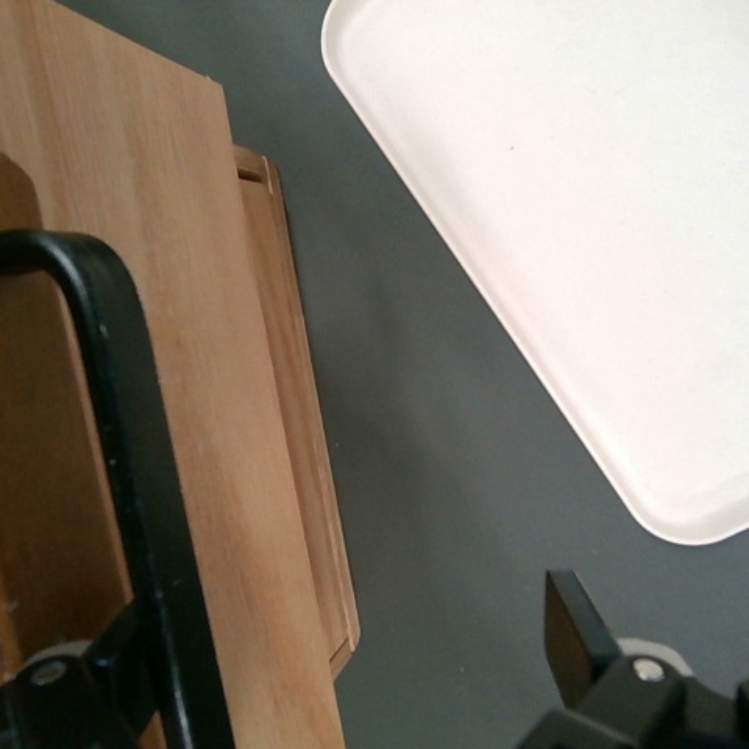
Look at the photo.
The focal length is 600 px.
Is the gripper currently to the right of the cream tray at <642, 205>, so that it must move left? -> No.
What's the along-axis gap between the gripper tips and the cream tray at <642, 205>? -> About 18.7 cm.
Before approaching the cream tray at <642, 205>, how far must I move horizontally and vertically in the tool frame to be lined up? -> 14.0 cm to the right, 12.2 cm up.
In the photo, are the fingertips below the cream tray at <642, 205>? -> Yes.
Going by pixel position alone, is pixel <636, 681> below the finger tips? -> Yes.
